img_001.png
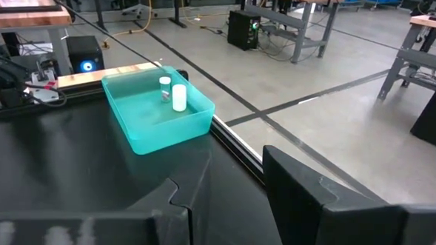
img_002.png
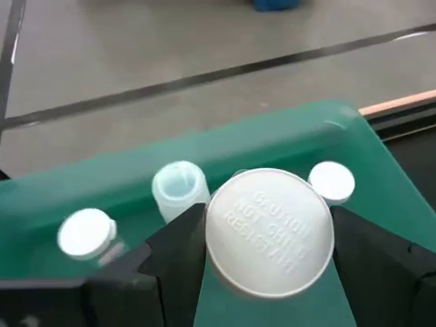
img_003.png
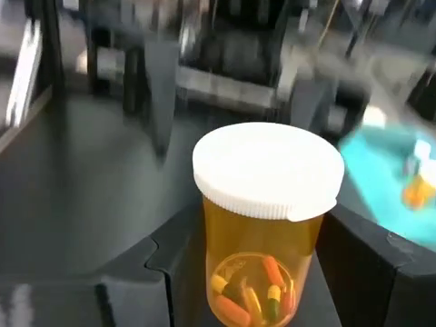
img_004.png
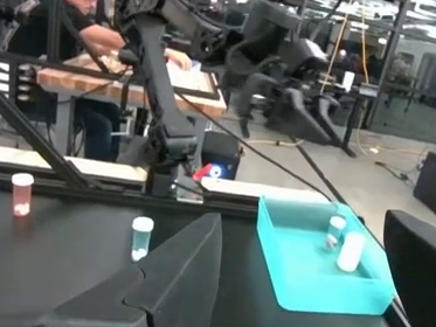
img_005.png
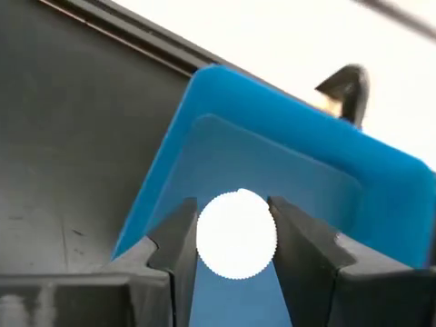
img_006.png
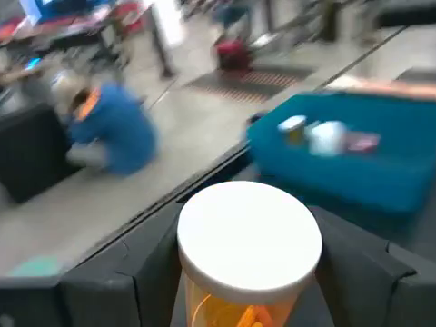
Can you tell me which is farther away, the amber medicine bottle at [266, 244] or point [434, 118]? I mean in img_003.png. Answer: point [434, 118]
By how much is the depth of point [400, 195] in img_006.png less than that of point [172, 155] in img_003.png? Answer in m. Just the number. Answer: 0.13
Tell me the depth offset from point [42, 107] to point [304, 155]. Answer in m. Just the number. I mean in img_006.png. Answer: -1.77
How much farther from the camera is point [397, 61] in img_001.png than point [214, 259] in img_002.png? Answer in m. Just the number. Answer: 2.24
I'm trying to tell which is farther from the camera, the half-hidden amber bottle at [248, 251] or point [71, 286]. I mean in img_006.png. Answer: half-hidden amber bottle at [248, 251]
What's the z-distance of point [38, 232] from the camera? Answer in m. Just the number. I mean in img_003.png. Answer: 0.32
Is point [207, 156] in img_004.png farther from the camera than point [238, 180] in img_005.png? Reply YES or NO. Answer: YES
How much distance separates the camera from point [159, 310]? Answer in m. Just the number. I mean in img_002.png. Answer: 0.06
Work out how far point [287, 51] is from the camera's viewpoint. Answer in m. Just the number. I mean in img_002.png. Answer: 1.64
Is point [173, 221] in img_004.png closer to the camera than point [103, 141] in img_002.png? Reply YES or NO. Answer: YES
